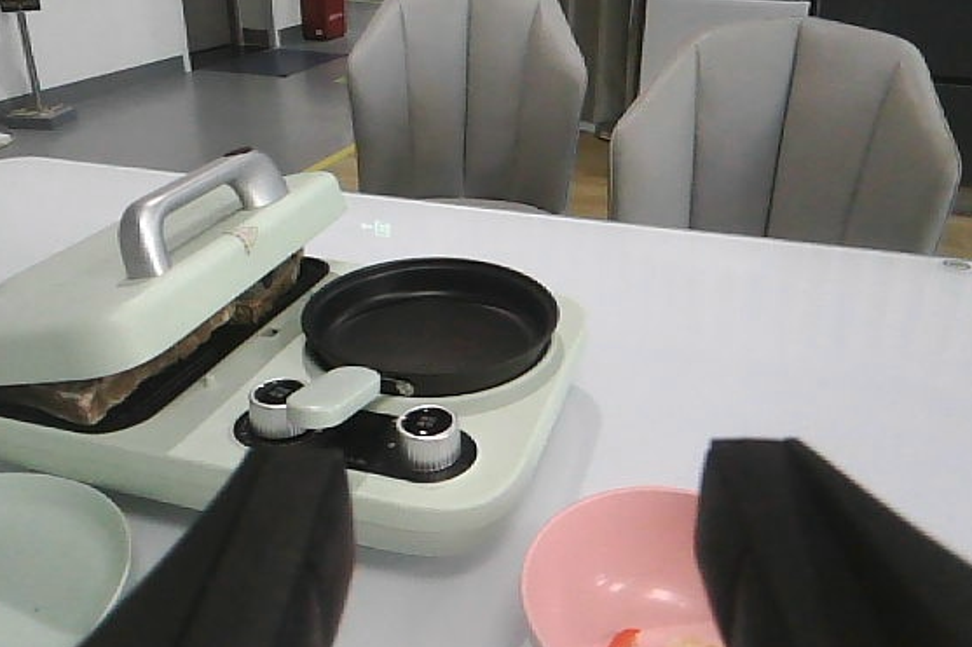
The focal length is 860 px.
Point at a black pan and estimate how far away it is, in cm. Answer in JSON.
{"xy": [445, 326], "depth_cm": 57.9}
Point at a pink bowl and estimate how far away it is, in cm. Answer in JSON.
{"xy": [611, 562], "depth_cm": 41.4}
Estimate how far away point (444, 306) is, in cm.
60.8
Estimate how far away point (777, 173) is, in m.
1.317
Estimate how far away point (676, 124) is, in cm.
130.0
